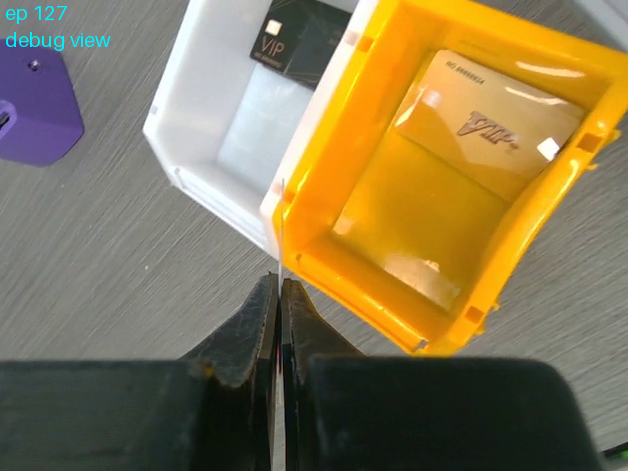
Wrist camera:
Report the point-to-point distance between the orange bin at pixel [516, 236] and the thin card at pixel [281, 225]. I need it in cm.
12.0 centimeters
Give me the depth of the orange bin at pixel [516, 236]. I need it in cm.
19.5 centimeters
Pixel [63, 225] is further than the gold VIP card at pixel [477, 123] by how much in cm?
20.4 centimeters
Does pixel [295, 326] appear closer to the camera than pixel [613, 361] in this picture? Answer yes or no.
Yes
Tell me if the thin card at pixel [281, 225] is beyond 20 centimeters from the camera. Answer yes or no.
Yes
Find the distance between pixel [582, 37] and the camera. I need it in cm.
24.6 centimeters
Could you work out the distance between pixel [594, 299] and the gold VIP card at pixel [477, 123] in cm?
12.1 centimeters
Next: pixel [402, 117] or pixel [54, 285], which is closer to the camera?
Pixel [402, 117]
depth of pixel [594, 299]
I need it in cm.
25.2 centimeters
